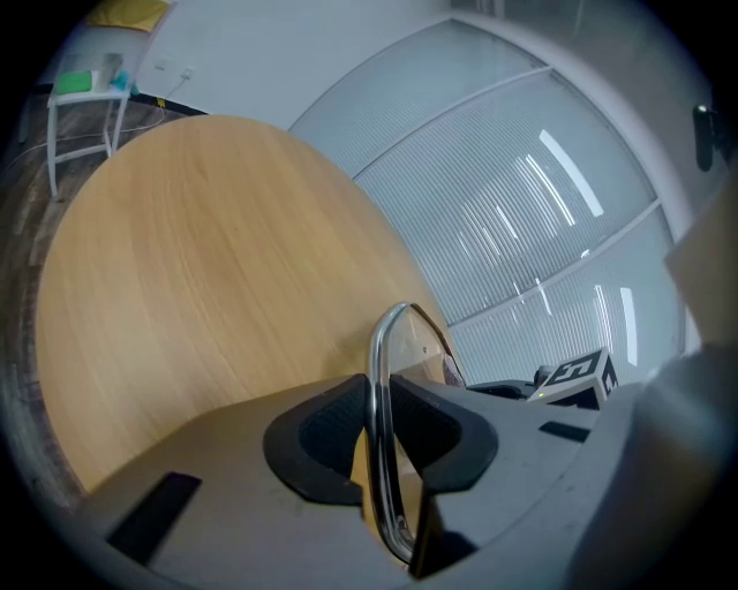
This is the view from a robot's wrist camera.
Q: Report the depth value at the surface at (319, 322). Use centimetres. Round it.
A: The depth is 18 centimetres.
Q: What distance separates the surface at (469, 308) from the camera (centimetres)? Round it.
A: I'd say 80 centimetres.
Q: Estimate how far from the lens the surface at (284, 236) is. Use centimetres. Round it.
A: I'd estimate 19 centimetres.
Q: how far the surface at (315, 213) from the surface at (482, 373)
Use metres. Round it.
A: Roughly 1.03 metres.
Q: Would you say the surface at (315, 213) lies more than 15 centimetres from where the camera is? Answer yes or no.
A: Yes
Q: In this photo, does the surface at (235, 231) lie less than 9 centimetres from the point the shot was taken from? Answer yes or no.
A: No
